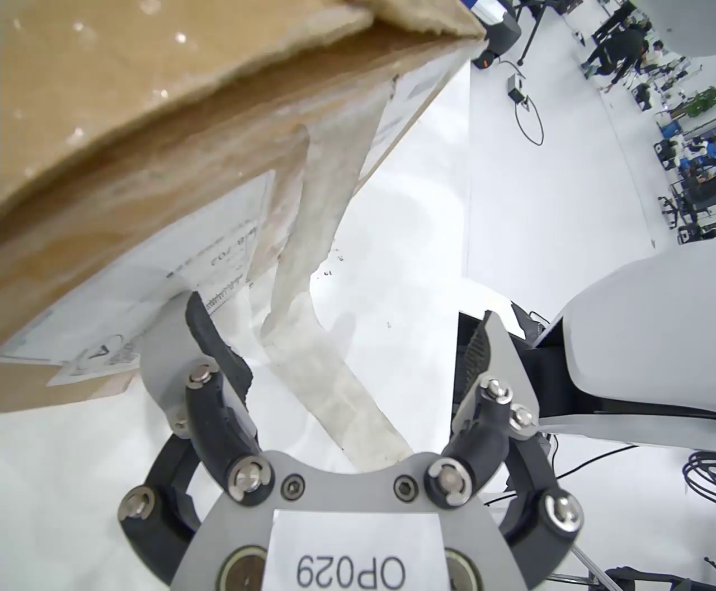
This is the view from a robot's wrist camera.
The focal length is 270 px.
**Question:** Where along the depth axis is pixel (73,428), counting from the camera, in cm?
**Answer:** 14.0 cm, roughly.

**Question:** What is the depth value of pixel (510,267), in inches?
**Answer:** 59.9 in or so.

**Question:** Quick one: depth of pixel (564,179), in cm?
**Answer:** Estimated at 212.7 cm.

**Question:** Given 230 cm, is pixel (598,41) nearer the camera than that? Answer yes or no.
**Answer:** no

